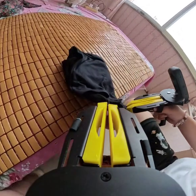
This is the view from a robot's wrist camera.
Along the viewing direction, how far away is the surface at (119, 31)? (in m) -> 1.167 m
Along the viewing direction, how far away is the surface at (191, 103)? (in m) -> 1.246 m
Along the viewing direction, how far away is the surface at (49, 130)? (in m) -> 0.267 m
Along the viewing direction, how far away is the surface at (48, 129)? (in m) -> 0.265 m
Along the viewing direction, how far away is the surface at (119, 22)? (in m) -> 1.817 m
